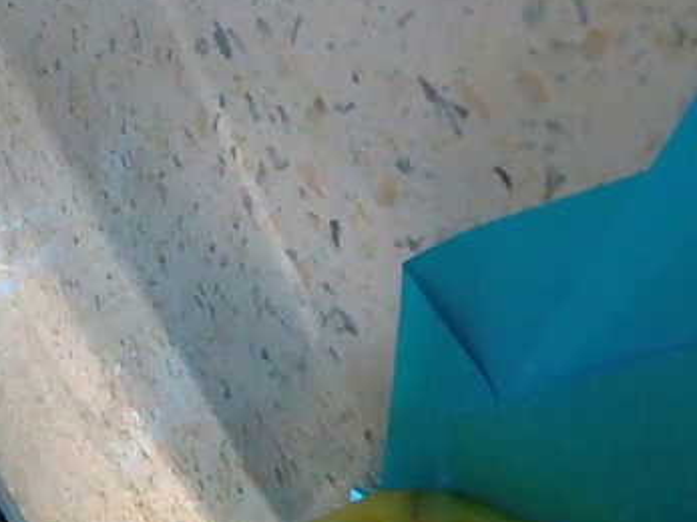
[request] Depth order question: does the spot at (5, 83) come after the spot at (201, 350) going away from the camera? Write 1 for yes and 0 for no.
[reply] 1
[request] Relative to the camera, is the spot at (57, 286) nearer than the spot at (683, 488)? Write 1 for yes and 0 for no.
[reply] 0
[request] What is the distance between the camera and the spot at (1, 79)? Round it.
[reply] Roughly 19 cm from the viewpoint.
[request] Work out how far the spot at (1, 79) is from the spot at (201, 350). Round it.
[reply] About 10 cm, straight-line.
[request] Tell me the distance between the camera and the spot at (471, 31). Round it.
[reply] 7 cm, roughly.
